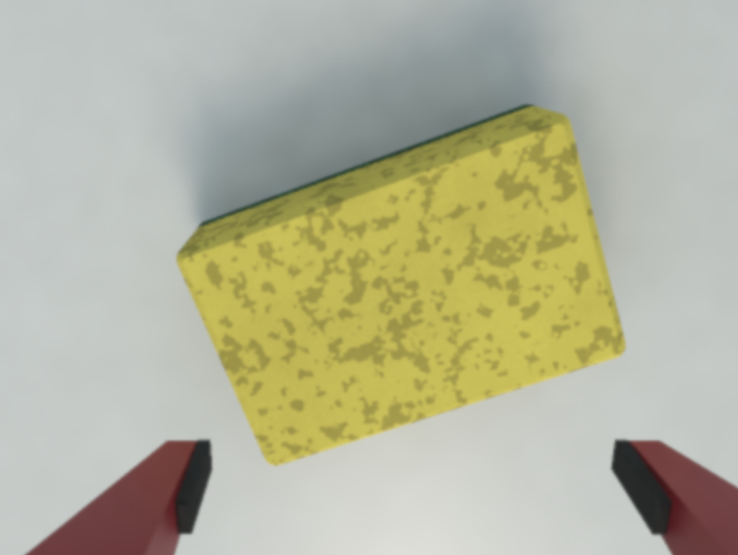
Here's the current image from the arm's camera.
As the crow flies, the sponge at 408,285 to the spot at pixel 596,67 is 0.074 metres.
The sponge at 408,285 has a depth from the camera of 0.173 metres.
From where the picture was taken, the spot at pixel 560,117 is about 0.165 metres away.
